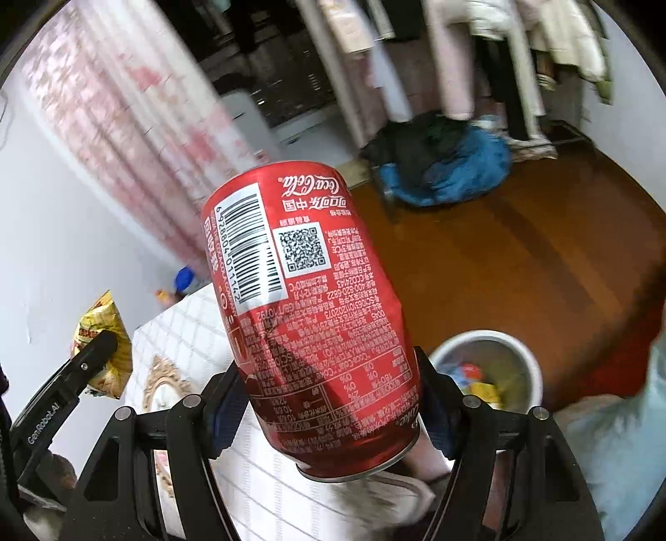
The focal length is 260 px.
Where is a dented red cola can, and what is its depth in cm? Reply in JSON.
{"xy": [307, 307], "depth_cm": 7.7}
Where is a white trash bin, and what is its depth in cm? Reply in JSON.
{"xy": [487, 367], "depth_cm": 50.4}
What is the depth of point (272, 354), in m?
0.075
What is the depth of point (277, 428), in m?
0.076
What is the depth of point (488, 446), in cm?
4.8
